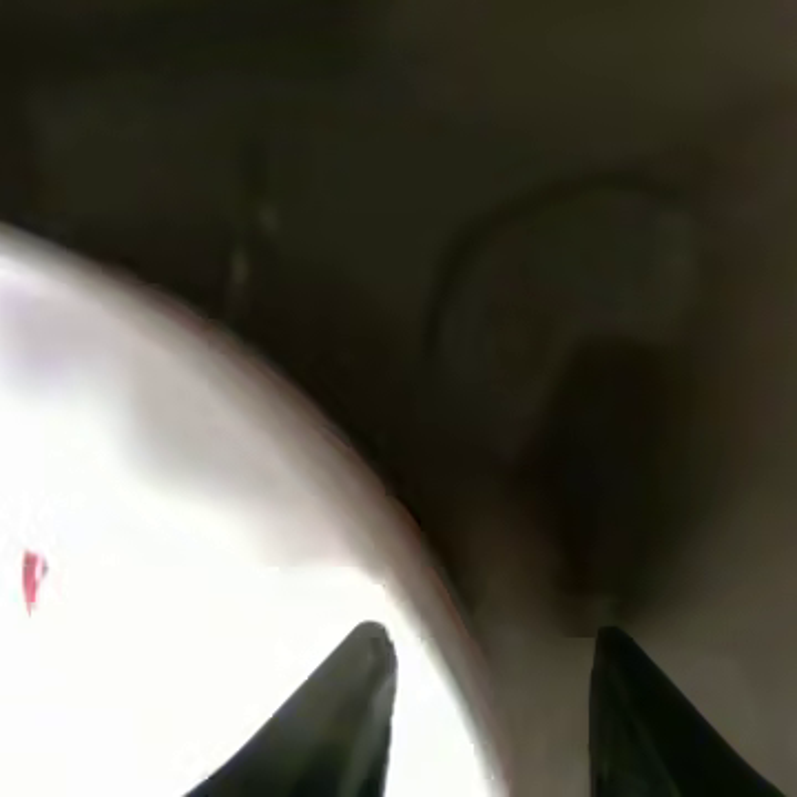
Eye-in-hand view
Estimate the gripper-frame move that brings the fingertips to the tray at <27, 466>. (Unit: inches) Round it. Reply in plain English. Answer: That's 3 inches left, 1 inch up and 1 inch forward.
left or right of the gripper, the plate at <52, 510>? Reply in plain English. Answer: Left.
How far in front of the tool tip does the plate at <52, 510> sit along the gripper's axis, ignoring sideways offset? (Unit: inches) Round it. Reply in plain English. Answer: About 1 inch along the axis.
